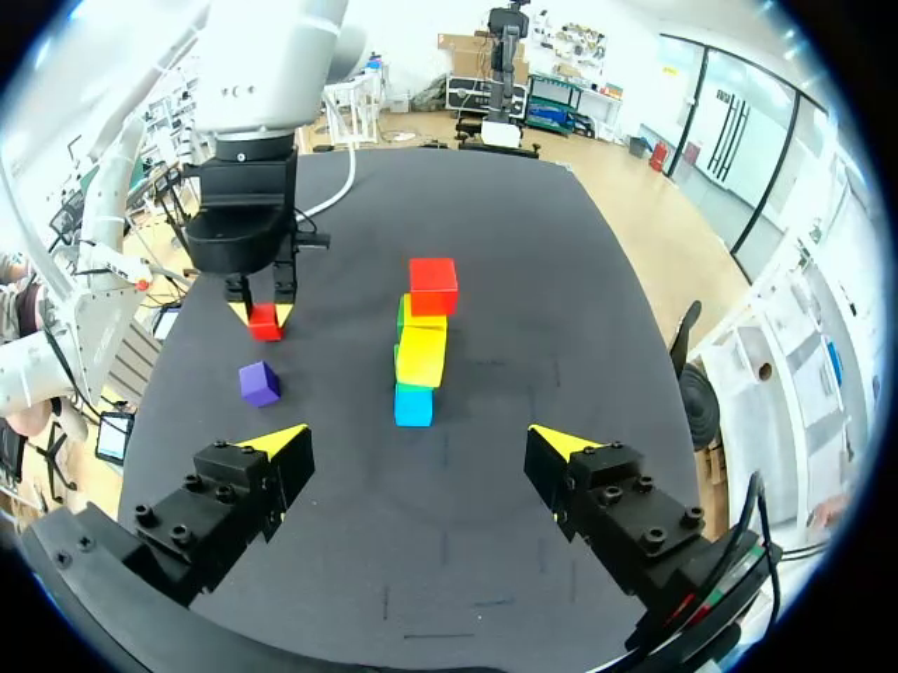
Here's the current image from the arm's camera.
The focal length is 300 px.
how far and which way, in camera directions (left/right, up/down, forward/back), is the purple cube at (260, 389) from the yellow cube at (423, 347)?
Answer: 5.8 inches to the left / 1.7 inches down / 1.4 inches forward.
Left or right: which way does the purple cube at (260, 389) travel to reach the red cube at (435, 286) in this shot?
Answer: Right.
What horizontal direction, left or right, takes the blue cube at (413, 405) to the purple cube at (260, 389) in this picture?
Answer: Left.
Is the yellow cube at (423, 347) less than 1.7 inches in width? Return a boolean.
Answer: True
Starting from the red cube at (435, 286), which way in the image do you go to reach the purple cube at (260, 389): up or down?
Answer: Down.
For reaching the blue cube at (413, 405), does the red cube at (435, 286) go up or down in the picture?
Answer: Down.
